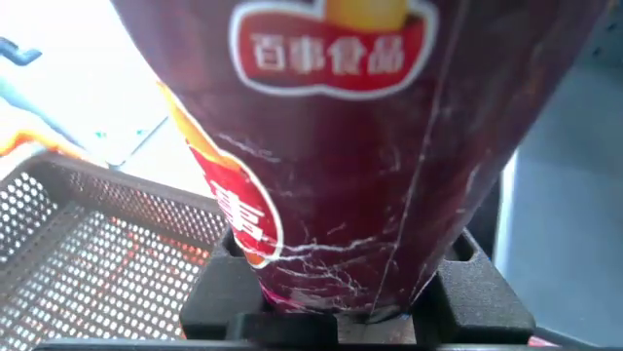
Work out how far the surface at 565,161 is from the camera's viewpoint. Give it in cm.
25.9
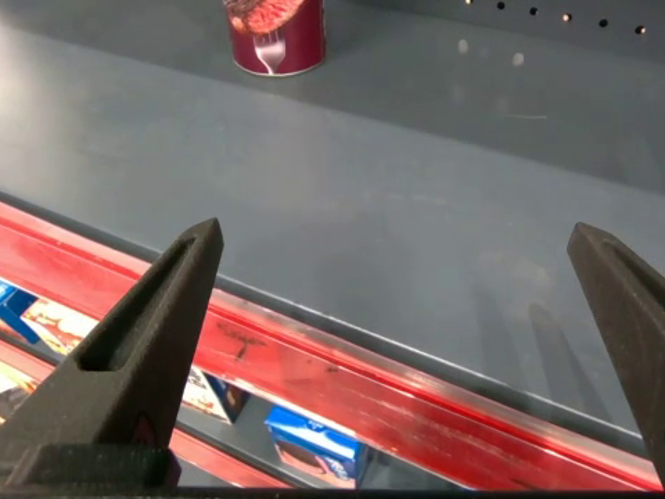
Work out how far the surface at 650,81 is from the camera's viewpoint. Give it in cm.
28.1
